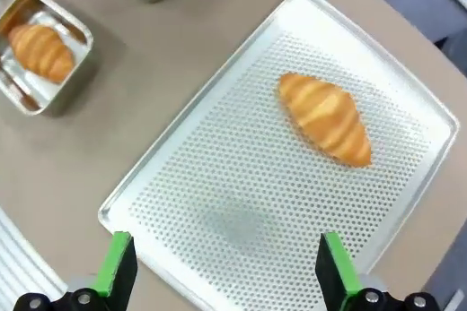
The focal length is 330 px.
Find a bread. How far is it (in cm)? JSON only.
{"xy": [323, 112], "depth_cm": 34.6}
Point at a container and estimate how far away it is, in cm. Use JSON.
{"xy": [32, 94], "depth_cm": 40.3}
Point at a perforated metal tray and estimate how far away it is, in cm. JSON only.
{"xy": [225, 206], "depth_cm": 38.2}
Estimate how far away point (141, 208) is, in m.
0.383
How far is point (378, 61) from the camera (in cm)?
40.4
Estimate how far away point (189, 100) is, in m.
0.402
